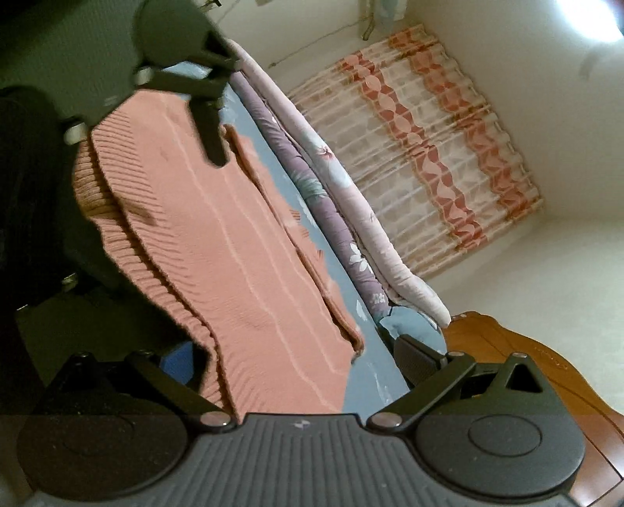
Depth to the point at (378, 135), please.
2.43 m.
Checking: how far is the point at (303, 105) from my camera right now?
2.50 m.
Depth of the point at (504, 113) from the viewer?
2.07 m.
Please determine how far apart the point at (396, 202) and the point at (481, 180) are.
0.93 m.
Could you work out the distance between the point at (504, 113) and the point at (378, 135)?
1.41 m.
How far from the camera would you say the point at (481, 180) is?
2.32 m.
